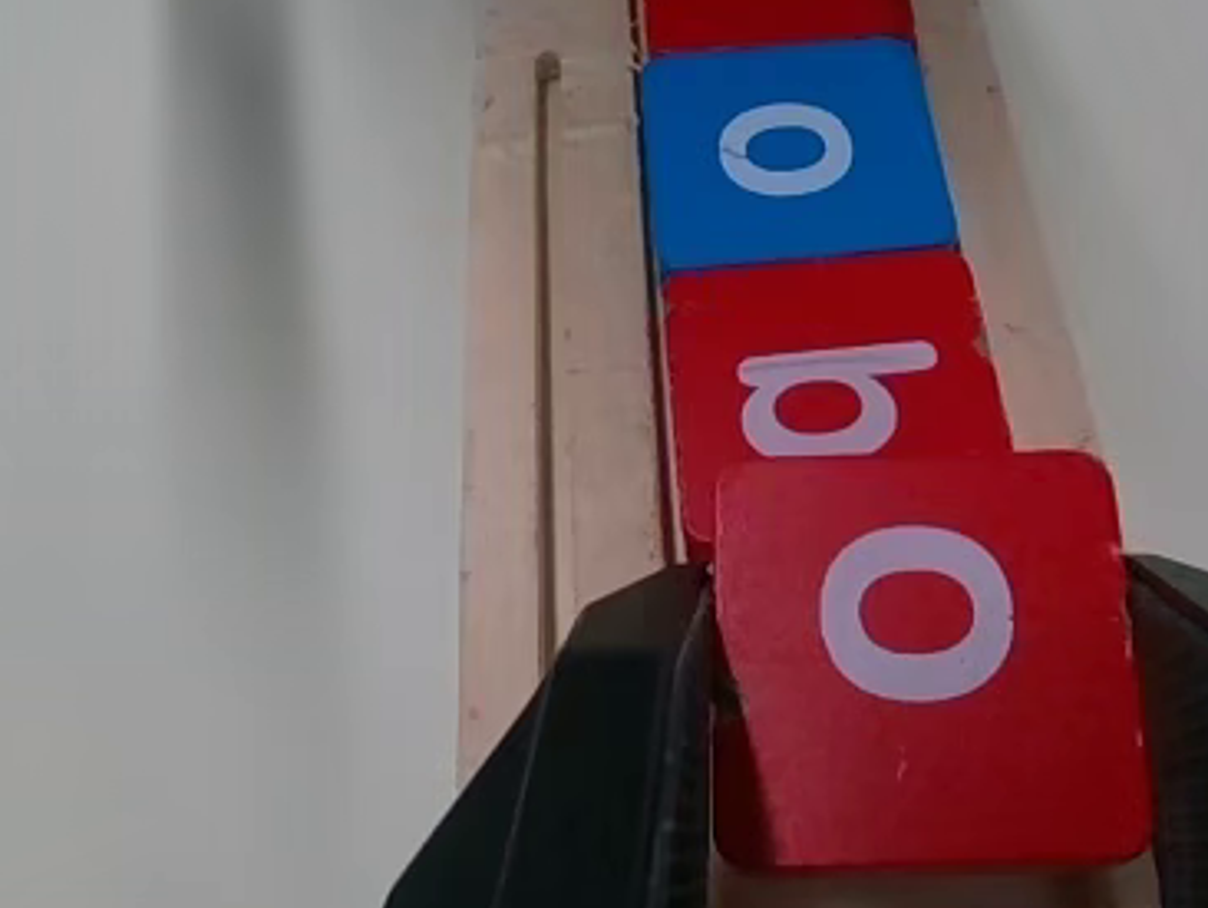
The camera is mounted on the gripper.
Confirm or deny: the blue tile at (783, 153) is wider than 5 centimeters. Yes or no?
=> no
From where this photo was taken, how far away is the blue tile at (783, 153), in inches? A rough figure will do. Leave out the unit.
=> 5
